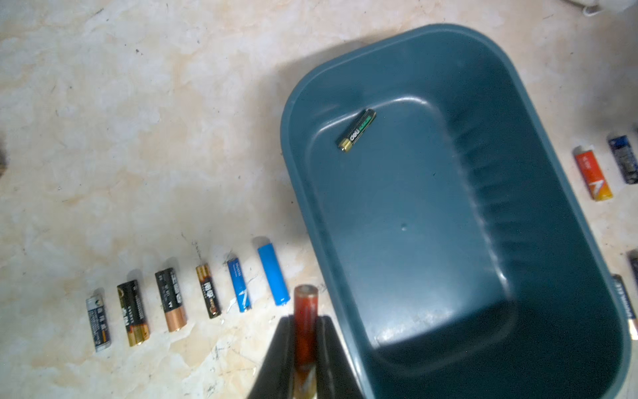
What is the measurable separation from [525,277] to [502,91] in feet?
0.446

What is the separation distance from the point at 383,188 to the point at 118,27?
305mm

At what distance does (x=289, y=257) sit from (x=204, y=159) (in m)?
0.117

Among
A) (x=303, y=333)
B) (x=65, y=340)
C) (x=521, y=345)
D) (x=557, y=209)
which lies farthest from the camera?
(x=65, y=340)

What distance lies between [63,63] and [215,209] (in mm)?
210

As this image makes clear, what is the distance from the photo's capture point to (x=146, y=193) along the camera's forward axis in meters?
0.208

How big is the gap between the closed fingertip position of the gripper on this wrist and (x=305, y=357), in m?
0.012

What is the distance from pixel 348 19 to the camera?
0.739 ft

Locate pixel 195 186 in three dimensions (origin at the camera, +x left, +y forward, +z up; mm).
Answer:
(108, 208, 12)

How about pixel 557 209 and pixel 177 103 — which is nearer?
pixel 557 209

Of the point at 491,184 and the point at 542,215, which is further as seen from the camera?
the point at 491,184

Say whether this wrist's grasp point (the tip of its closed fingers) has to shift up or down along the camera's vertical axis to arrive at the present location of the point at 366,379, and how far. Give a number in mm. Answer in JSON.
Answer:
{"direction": "down", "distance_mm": 48}

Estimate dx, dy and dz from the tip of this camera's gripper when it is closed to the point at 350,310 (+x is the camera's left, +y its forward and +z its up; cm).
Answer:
(-3.2, 9.2, -3.6)

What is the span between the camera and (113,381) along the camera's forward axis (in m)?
0.191

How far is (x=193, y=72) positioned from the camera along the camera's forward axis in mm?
220

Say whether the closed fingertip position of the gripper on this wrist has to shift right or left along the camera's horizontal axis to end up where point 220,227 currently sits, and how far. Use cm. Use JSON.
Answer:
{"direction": "left", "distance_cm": 8.3}

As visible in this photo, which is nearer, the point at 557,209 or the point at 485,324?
the point at 557,209

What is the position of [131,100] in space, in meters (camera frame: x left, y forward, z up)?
(0.176, 0.217, 0.091)

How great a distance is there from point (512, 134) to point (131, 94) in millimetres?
330

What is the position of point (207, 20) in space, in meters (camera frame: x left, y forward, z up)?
(0.105, 0.226, 0.171)

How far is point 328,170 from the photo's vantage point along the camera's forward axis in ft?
0.672

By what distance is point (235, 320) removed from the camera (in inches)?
7.71

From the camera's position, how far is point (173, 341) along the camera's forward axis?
7.65 inches

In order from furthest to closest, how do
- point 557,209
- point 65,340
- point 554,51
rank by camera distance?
point 554,51
point 65,340
point 557,209

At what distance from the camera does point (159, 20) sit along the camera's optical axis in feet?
0.741

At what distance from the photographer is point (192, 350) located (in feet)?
0.635

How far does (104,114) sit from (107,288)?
15.4 centimetres
